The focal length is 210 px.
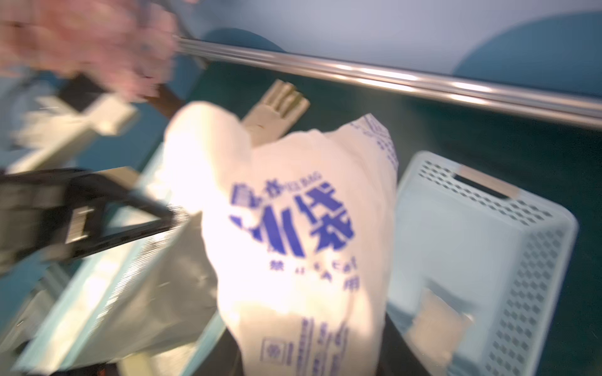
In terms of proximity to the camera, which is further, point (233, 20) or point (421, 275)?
point (233, 20)

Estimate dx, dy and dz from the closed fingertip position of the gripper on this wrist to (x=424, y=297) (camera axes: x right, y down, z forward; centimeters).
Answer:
(20.5, 13.6, 25.7)

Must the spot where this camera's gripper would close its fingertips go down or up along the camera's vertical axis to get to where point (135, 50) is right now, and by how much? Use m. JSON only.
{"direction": "up", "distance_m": 0.245}

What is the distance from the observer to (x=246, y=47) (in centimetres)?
62.3

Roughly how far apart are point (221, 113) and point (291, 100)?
534 mm

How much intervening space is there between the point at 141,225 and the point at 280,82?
50.6cm

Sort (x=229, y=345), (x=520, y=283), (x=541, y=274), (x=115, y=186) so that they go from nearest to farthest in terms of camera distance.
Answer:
(x=229, y=345) → (x=115, y=186) → (x=541, y=274) → (x=520, y=283)

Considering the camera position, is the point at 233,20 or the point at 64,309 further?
the point at 233,20

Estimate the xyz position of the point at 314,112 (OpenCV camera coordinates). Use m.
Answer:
(0.035, -0.161, 0.554)

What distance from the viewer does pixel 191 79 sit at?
750 mm

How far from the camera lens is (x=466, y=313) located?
13.06 inches

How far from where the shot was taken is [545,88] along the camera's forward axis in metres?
0.37

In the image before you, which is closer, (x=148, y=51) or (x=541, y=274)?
(x=541, y=274)

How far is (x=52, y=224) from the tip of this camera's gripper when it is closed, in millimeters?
210

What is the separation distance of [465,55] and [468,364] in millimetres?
480

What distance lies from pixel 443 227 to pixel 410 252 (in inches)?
2.85

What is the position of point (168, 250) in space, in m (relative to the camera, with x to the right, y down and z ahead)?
(-0.155, 0.079, 0.246)

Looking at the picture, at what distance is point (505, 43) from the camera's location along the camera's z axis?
0.35m

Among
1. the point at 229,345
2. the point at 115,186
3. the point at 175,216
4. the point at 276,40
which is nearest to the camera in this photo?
the point at 229,345

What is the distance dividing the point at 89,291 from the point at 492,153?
63.1 cm

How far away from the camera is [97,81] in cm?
19.3

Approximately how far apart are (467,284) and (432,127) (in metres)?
0.29

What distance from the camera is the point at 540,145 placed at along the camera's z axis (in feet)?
1.29

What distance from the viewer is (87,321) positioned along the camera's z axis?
7.89 inches

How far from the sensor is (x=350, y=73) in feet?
1.62

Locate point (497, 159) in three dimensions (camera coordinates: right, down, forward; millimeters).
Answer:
(377, -32, 403)

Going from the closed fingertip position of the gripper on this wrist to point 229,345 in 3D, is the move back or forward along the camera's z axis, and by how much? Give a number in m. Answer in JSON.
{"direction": "back", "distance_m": 0.035}
